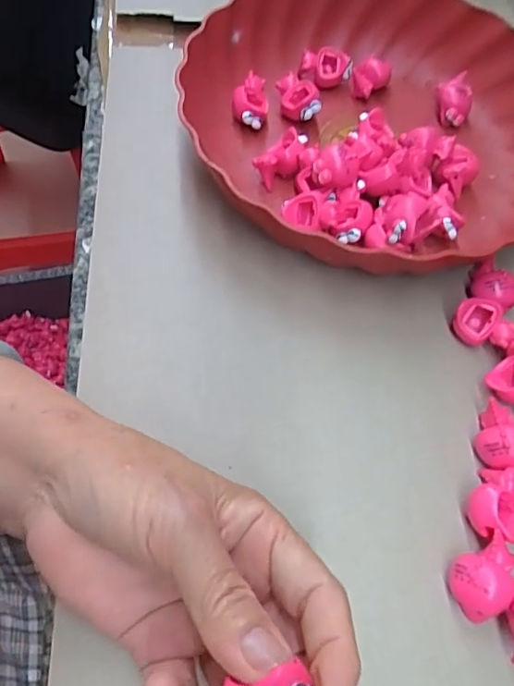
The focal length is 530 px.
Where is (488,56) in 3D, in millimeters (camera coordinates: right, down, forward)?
(168, -208, 387)

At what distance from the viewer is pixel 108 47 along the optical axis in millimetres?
404

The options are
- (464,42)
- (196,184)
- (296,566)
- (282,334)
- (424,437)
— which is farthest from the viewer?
(464,42)

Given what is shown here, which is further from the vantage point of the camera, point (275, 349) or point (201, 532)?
point (275, 349)

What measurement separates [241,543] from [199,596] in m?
0.031

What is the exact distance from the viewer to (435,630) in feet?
0.748

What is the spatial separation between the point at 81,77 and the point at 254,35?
129 mm

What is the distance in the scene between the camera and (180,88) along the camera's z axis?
30.5 cm

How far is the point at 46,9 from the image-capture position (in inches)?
27.10

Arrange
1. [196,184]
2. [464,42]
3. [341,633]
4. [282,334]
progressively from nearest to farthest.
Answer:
1. [341,633]
2. [282,334]
3. [196,184]
4. [464,42]

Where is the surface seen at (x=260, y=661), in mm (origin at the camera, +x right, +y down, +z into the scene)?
(1, 92, 154)

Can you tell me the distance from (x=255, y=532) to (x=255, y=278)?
156 mm

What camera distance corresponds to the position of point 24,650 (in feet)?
0.854

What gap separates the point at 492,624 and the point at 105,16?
47.8 centimetres

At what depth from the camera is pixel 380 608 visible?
9.23 inches

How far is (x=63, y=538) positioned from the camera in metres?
0.195

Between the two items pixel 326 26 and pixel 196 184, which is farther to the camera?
pixel 326 26

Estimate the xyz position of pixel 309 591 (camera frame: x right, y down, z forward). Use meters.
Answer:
(0.017, 0.083, 0.177)

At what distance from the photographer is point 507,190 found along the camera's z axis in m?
0.354

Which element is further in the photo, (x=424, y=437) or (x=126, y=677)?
(x=424, y=437)

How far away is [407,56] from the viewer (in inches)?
16.32

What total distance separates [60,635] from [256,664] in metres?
0.104

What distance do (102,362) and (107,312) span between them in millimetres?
31
